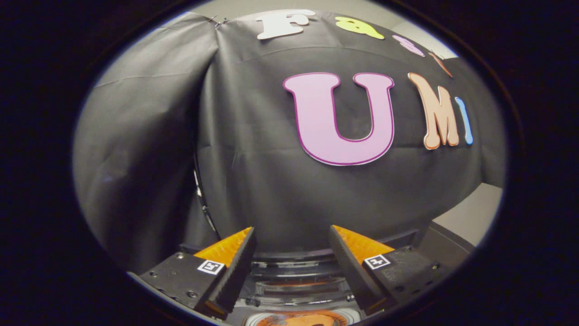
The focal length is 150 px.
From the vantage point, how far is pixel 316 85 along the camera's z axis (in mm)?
278

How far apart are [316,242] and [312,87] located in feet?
1.429

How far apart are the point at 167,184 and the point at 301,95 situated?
355 millimetres

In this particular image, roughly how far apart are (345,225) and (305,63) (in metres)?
0.473

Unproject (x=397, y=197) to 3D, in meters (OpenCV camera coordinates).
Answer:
(0.264, 0.082, 0.306)

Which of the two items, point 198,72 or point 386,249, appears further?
point 198,72

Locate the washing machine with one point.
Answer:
[298,283]

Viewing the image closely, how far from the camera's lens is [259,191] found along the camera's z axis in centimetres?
33.0

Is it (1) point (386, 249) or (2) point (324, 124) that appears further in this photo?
(2) point (324, 124)

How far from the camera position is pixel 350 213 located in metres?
0.321

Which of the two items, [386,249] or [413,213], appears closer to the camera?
[386,249]

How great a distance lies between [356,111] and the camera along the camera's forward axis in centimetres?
28.2

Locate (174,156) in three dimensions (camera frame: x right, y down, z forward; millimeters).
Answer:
(-239, -29, 227)

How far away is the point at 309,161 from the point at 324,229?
0.196 metres

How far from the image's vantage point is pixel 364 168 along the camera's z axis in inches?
11.87

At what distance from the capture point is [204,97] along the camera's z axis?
0.265 m

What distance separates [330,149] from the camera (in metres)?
0.302

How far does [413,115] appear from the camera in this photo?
264 millimetres
